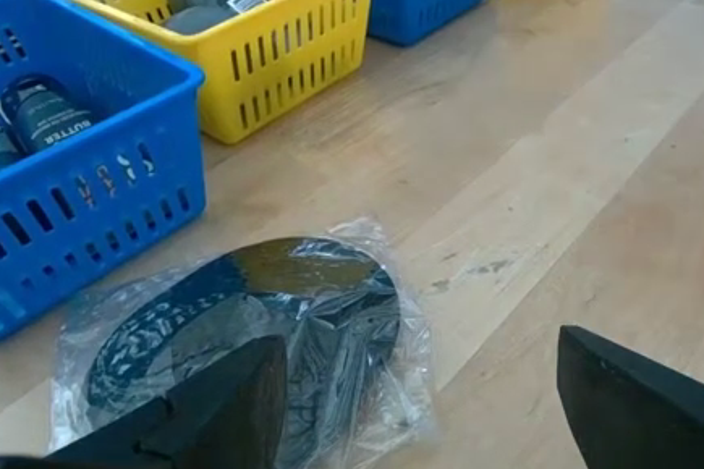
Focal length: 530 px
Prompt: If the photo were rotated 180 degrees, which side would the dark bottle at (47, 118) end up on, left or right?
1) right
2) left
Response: 1

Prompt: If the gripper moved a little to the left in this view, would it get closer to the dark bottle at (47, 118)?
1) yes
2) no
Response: 1

